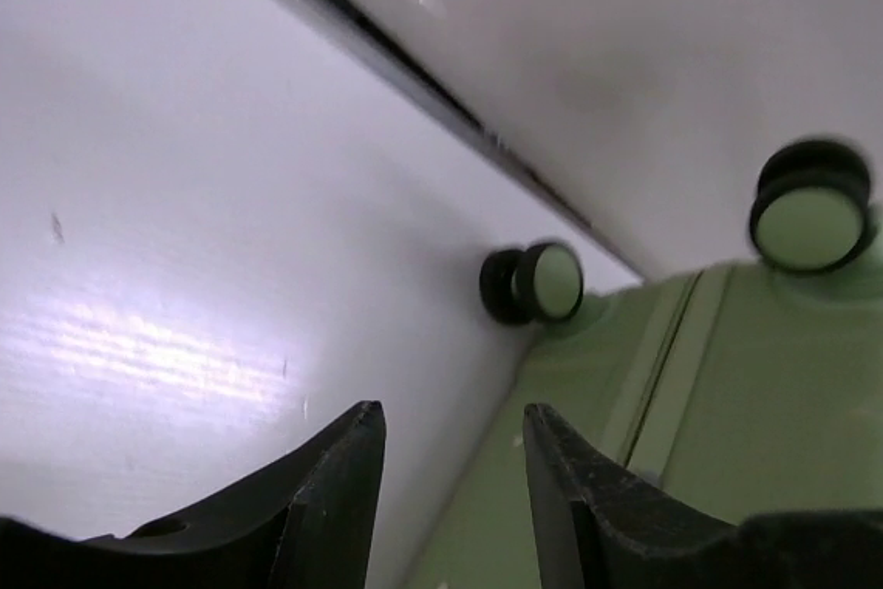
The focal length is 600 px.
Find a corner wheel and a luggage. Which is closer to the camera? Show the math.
Corner wheel: at (528, 285), depth ≈ 40.4 cm
Luggage: at (789, 381), depth ≈ 28.0 cm
Depths: 28.0 < 40.4
Answer: luggage
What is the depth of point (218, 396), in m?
0.278
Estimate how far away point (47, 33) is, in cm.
24.5
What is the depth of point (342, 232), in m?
0.350
